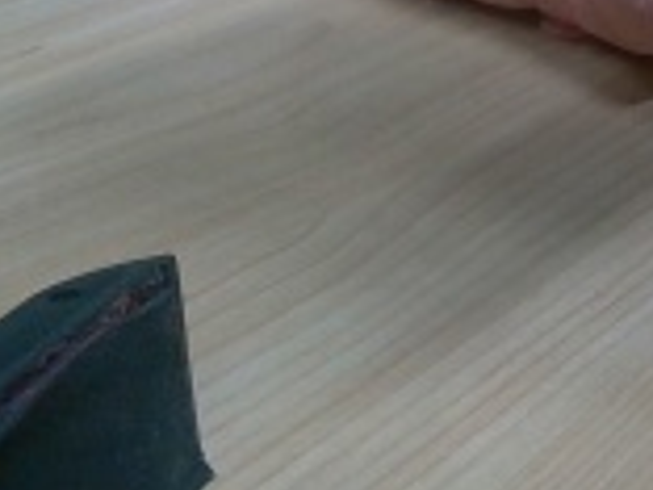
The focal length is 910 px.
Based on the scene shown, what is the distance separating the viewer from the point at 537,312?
187mm

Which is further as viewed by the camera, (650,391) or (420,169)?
(420,169)

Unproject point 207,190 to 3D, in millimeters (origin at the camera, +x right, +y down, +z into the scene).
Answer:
(-28, -14, 245)

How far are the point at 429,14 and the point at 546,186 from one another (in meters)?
0.113

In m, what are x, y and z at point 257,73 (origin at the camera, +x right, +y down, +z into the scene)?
(-0.019, -0.053, 0.296)

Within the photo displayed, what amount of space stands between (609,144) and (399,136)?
5.7 centimetres

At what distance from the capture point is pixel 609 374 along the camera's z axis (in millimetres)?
168

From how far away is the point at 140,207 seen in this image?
0.244 metres

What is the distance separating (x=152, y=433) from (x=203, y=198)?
0.157m

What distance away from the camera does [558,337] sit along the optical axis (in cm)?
17.9

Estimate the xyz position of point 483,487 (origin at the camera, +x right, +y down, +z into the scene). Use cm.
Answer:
(2.7, 4.2, 15.4)

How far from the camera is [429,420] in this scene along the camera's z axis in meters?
0.169

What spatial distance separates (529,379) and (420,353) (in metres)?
0.023

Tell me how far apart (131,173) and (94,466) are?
7.22 inches

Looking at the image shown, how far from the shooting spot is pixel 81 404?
79 mm

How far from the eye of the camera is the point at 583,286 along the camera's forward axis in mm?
190

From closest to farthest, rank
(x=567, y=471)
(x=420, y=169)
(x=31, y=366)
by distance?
(x=31, y=366), (x=567, y=471), (x=420, y=169)

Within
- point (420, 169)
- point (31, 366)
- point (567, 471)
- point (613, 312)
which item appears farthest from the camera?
point (420, 169)

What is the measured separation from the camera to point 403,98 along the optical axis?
0.884 feet

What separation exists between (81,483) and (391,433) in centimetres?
9.6

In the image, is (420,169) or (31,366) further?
(420,169)

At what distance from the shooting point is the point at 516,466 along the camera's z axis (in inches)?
6.13

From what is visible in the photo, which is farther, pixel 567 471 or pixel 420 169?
pixel 420 169
